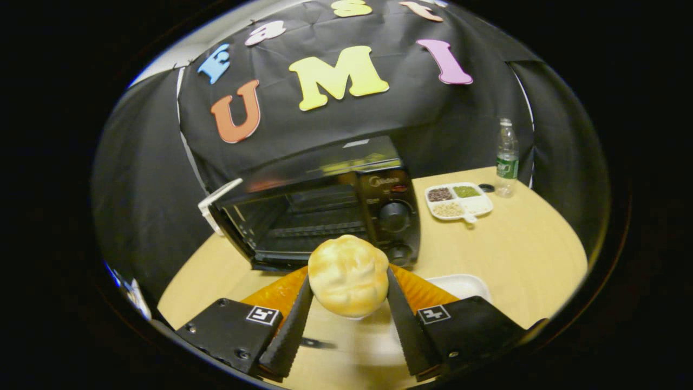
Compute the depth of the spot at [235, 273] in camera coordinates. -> 0.339 meters
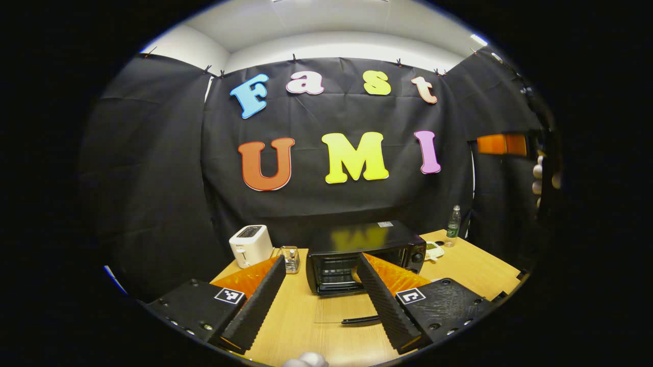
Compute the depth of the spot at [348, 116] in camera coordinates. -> 0.772 meters
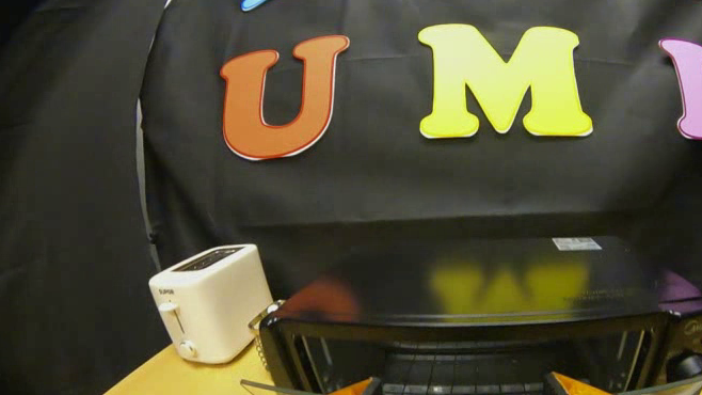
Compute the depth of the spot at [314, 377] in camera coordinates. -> 0.226 meters
